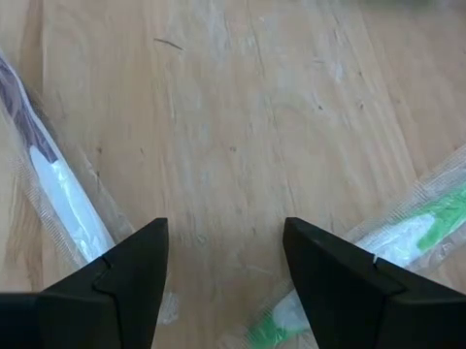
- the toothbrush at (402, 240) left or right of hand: right
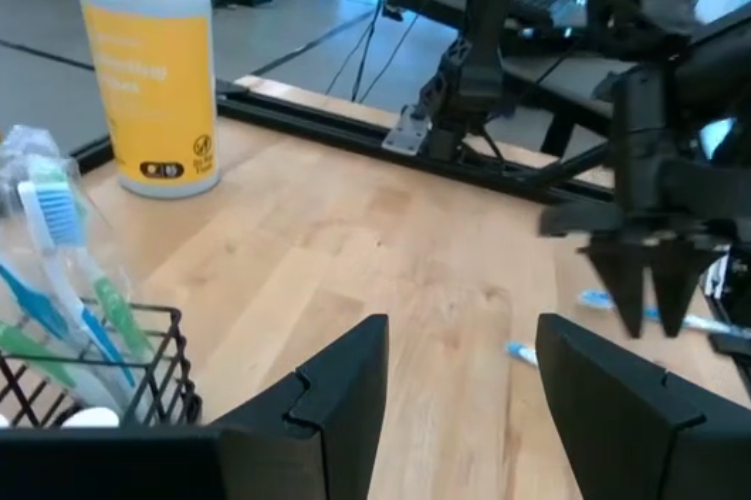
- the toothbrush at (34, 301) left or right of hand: left
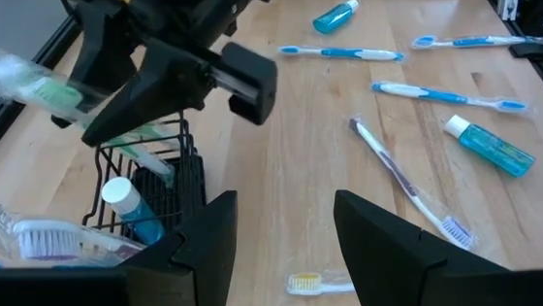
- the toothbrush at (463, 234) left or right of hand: right
